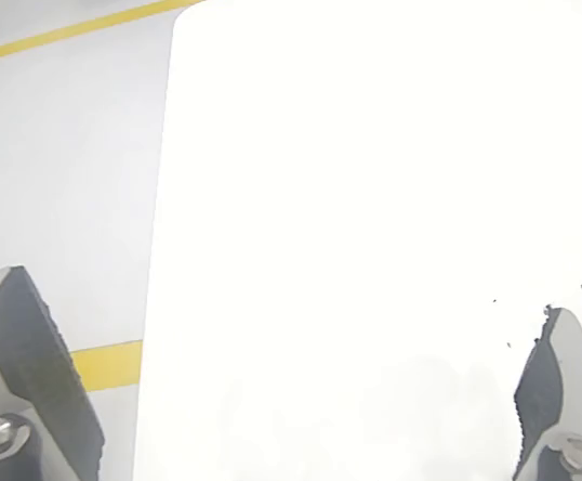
**Question:** Let me check the distance from the point at (139,192) to the point at (479,298). Give it in centimeters. Round it. Say it as you would aloud.
**Answer:** One hundred forty centimetres

**Question:** Camera-wise, the point at (202,346) or the point at (139,192), which is closer?
**Answer:** The point at (202,346)

**Question:** In the actual world, the point at (373,195) is how far from the point at (462,9)? Give it in centimeters. Round it. Say it as you would aloud.
**Answer:** Nineteen centimetres

